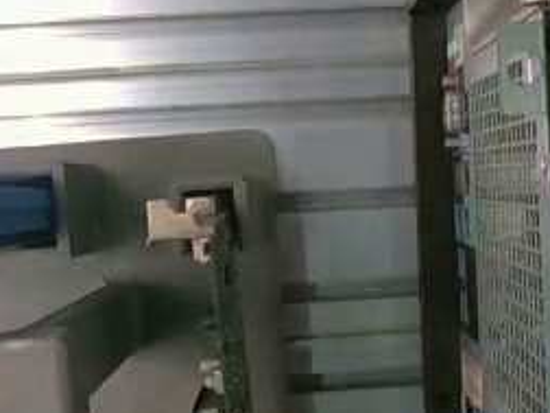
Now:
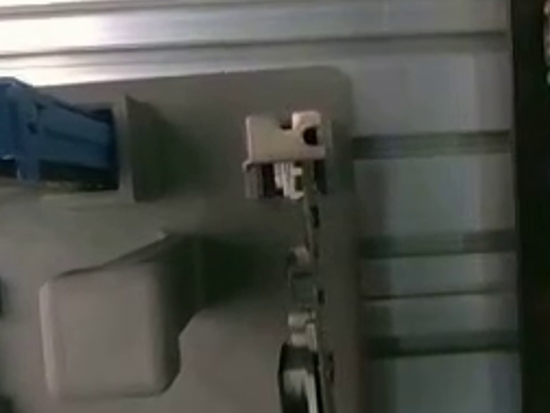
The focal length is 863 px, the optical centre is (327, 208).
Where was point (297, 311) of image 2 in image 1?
[209, 358]
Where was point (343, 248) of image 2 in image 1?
[266, 293]
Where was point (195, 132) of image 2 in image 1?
[132, 189]
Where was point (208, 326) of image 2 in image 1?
[146, 364]
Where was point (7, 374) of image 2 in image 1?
out of view
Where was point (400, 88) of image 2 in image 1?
[318, 149]
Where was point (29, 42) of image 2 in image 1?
out of view
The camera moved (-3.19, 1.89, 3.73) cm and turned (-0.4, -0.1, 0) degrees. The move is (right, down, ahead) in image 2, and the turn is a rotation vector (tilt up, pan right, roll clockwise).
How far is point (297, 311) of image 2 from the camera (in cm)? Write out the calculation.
Match in image 1: (209, 358)
Lens distortion: small
Without the rotation = (209, 358) rotated by (0.4, 0.1, 0) degrees = (211, 352)
Disparity in x = 211 − 297 = -86 px
Pixels from centre = 211 − 327 = -116 px
Depth = (focal length × move right − pixels from centre × move ahead) / disparity = (863 × (-3.19) − (-116) × 3.73) / (-86) = (-2752.97 − (-432.68)) / (-86) = -2320.29 / (-86) = 27.0 cm
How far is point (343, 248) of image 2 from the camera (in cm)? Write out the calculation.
Match in image 1: (266, 293)
Lens distortion: small
Without the rotation = (266, 293) rotated by (0.4, 0.1, 0) degrees = (268, 287)
Disparity in x = 268 − 343 = -75 px
Pixels from centre = 268 − 327 = -59 px
Depth = (focal length × move right − pixels from centre × move ahead) / disparity = (863 × (-3.19) − (-59) × 3.73) / (-75) = (-2752.97 − (-220.07)) / (-75) = -2532.9 / (-75) = 33.8 cm
